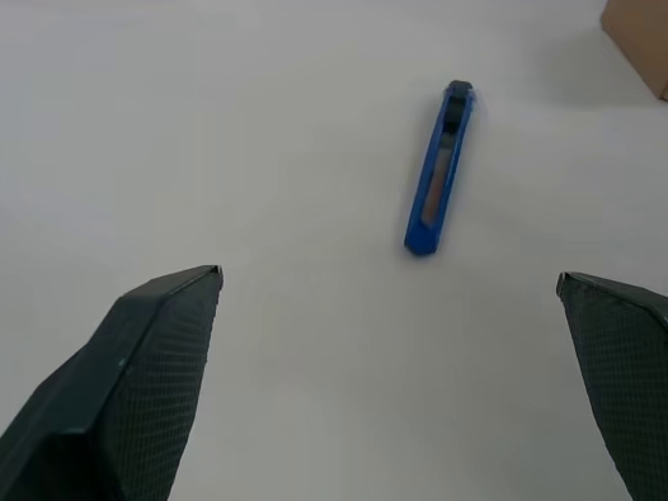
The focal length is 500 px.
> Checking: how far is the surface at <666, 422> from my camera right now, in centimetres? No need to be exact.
The camera is 7 centimetres from the surface at <666, 422>.
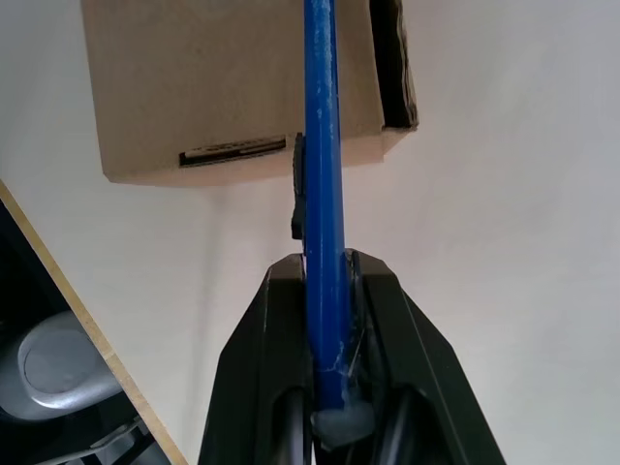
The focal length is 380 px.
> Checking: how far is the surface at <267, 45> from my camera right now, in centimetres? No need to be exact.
The camera is 11 centimetres from the surface at <267, 45>.
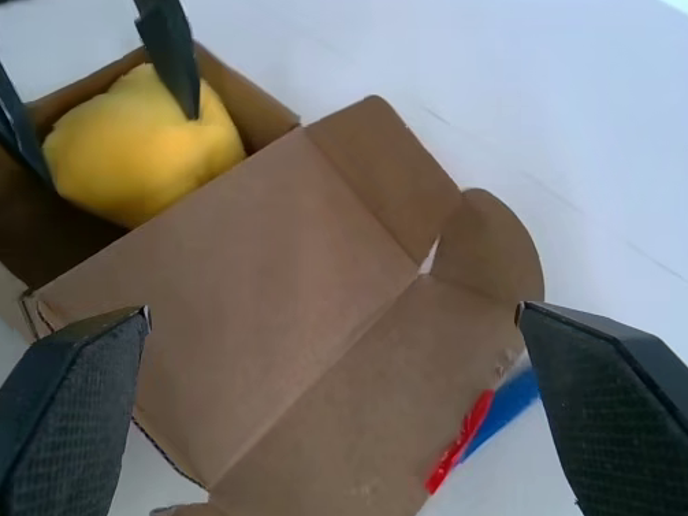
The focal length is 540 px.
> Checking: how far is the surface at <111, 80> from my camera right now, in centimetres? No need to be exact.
The camera is 24 centimetres from the surface at <111, 80>.
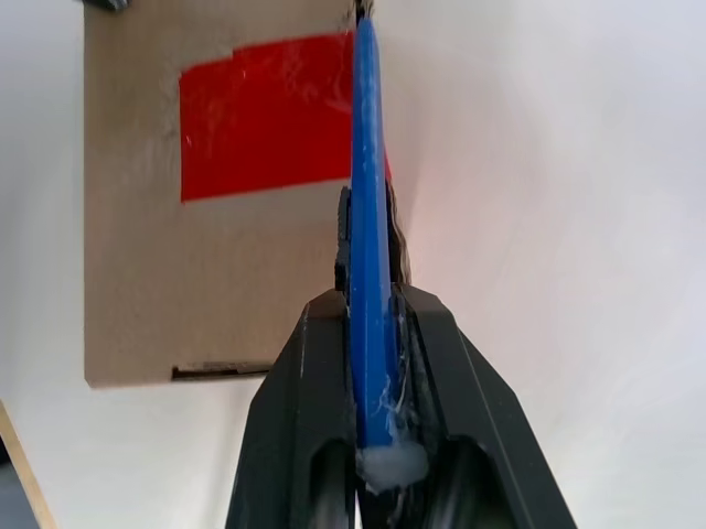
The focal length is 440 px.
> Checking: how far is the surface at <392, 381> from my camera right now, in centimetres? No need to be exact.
The camera is 6 centimetres from the surface at <392, 381>.
